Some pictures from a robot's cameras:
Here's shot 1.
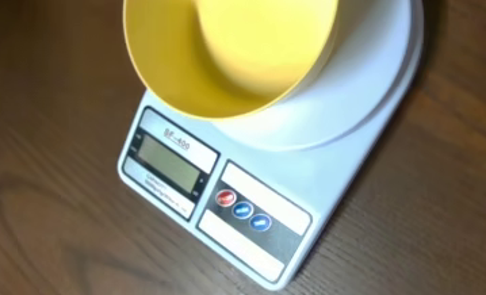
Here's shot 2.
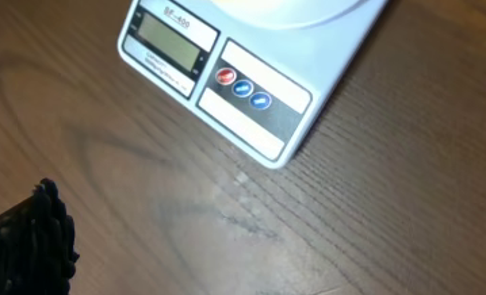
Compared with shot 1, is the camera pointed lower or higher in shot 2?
Lower.
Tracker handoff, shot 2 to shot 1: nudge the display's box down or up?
Down.
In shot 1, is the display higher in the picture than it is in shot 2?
No.
